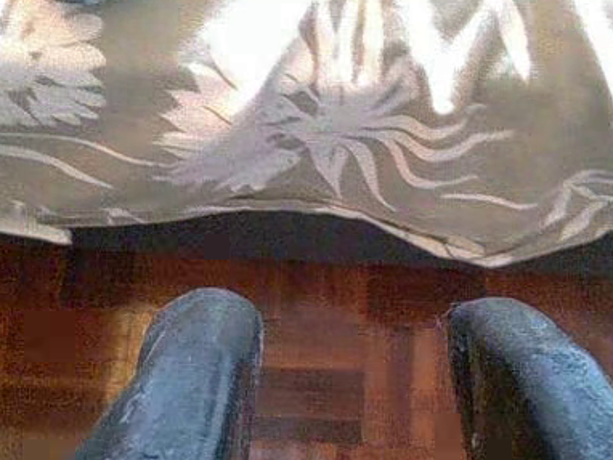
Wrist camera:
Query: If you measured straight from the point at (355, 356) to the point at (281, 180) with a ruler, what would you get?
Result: 345 mm
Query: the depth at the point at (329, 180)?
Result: 424 mm
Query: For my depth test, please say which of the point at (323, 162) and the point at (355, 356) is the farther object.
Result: the point at (355, 356)
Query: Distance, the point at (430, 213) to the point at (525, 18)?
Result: 156 mm
